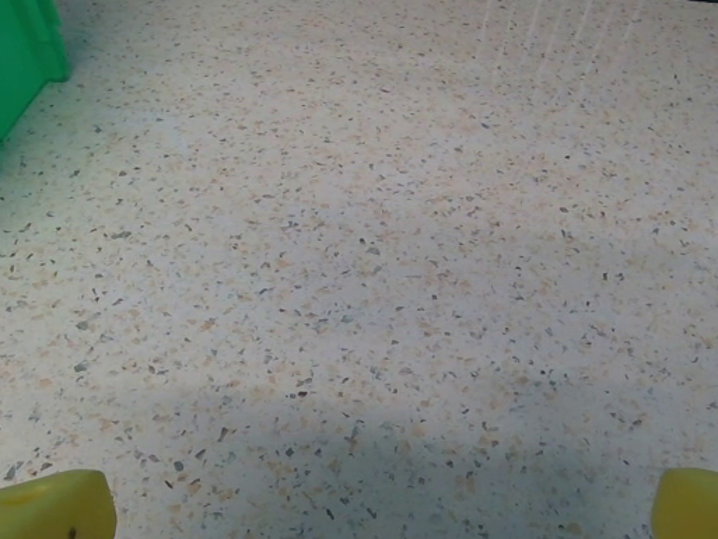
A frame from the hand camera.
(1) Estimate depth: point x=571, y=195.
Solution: Approximately 25.3 cm.
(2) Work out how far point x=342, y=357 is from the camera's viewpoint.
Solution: Approximately 19.0 cm.
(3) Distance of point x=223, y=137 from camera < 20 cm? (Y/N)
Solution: N.
